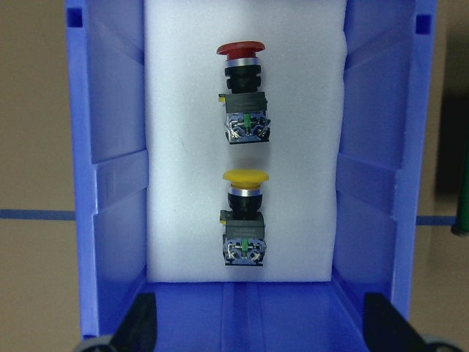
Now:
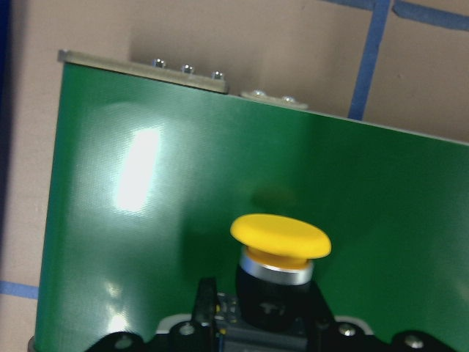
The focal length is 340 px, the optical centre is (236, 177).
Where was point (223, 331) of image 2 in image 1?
moved
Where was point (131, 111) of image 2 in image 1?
out of view
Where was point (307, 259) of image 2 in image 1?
moved
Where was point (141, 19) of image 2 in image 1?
[453, 12]
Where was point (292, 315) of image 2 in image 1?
moved
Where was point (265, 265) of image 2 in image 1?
moved
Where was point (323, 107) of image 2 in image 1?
out of view
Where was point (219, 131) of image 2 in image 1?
out of view
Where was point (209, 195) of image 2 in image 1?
out of view
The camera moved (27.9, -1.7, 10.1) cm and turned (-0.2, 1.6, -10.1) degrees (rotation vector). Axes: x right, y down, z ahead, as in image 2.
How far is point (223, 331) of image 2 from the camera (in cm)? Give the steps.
In image 1: it moved, so can't triangulate
Depth ≈ 13.1 cm
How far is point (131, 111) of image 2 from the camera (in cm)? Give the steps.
In image 1: out of view, so can't triangulate
Depth ≈ 16.0 cm
